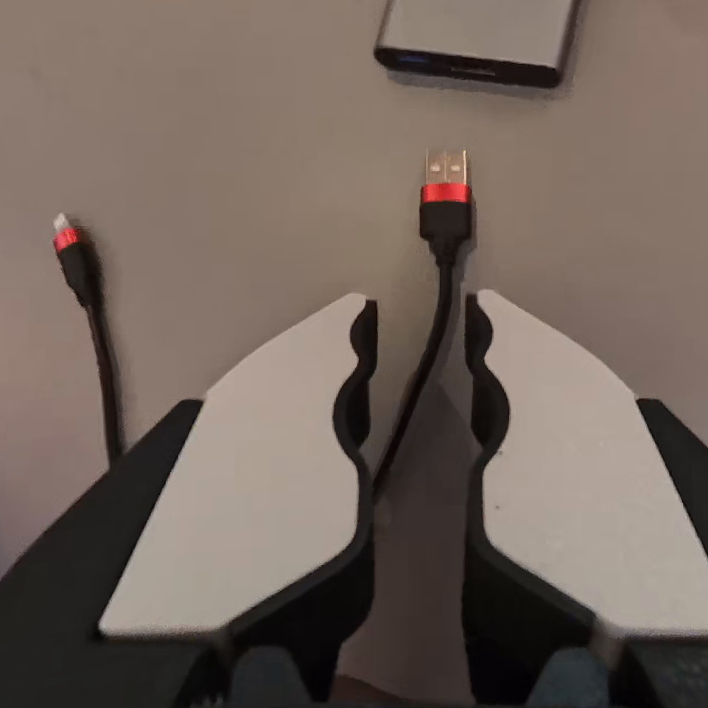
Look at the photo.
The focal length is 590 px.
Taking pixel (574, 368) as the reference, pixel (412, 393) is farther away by 6.8 cm.
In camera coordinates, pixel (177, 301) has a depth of 19.7 cm.
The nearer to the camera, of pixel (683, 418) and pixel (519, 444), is pixel (519, 444).
